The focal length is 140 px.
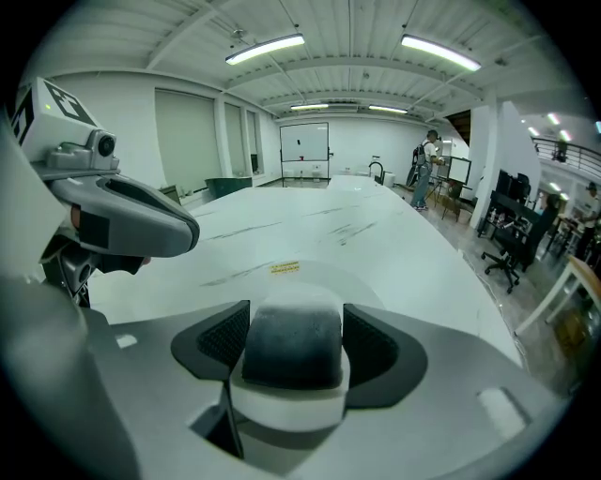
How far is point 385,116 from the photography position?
3603 millimetres

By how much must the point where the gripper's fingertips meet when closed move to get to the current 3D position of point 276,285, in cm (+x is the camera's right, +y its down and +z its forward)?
(-1.9, 0.5, 5.2)

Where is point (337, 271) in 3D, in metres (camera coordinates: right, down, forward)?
(0.050, 0.046, 0.176)

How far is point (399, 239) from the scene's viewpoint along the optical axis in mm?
232

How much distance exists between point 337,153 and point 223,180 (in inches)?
168.69

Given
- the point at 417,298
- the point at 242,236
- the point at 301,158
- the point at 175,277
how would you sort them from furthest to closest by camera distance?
the point at 301,158
the point at 242,236
the point at 175,277
the point at 417,298

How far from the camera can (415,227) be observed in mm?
269

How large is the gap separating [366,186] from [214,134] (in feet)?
11.96

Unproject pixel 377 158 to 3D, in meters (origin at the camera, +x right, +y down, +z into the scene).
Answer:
(2.945, -2.909, 4.574)

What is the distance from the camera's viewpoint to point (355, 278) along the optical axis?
0.16m

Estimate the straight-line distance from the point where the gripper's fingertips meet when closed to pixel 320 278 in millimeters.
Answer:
68

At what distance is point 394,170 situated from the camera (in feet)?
14.87

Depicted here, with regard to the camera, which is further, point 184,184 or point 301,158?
point 301,158

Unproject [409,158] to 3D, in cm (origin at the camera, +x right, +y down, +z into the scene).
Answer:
(414.7, -288.1, 411.2)

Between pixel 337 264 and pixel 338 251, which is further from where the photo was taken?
pixel 338 251

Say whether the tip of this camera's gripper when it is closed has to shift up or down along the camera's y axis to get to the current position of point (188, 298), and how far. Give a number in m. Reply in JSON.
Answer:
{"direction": "down", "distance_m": 0.024}

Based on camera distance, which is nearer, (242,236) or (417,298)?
(417,298)

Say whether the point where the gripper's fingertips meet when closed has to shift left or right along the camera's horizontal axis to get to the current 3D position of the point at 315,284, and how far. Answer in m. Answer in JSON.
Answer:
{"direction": "right", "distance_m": 0.027}

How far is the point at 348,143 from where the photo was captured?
4575 mm

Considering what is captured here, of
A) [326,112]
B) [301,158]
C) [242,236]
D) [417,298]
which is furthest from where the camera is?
[326,112]

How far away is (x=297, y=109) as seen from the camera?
3.72 m

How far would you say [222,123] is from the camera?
2644mm

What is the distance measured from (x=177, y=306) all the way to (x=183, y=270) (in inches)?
2.74

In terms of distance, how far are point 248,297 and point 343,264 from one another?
12.7 centimetres

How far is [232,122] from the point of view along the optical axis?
10.244 ft

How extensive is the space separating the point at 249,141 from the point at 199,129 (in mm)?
1960

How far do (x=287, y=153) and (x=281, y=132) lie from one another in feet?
1.84
